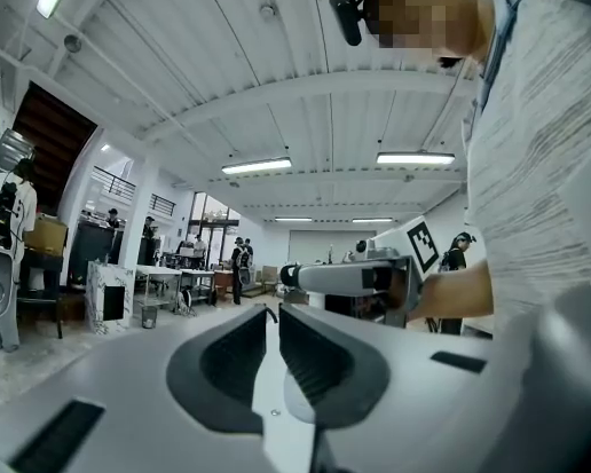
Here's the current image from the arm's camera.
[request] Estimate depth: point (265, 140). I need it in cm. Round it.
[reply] Around 243 centimeters.
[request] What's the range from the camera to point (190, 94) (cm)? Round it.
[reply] Its depth is about 147 centimeters.
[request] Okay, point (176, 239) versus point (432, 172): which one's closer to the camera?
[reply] That's point (432, 172).
